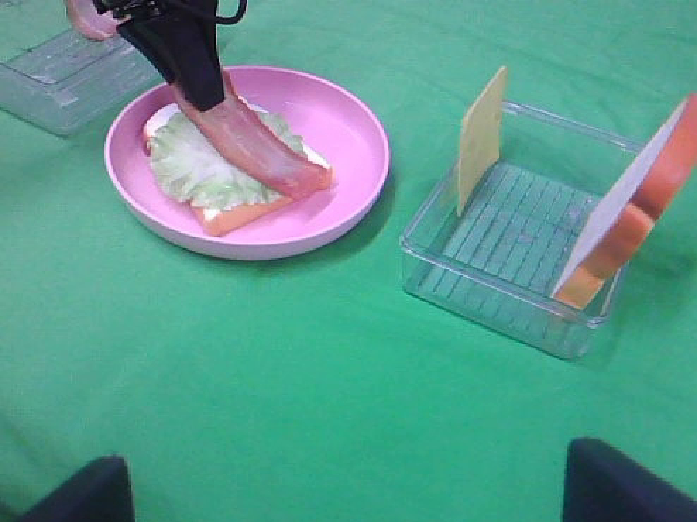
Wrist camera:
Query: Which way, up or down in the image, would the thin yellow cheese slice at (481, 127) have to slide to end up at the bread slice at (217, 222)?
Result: down
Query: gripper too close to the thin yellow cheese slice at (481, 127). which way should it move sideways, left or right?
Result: left
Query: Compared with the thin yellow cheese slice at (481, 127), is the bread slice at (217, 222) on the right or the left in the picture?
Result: left
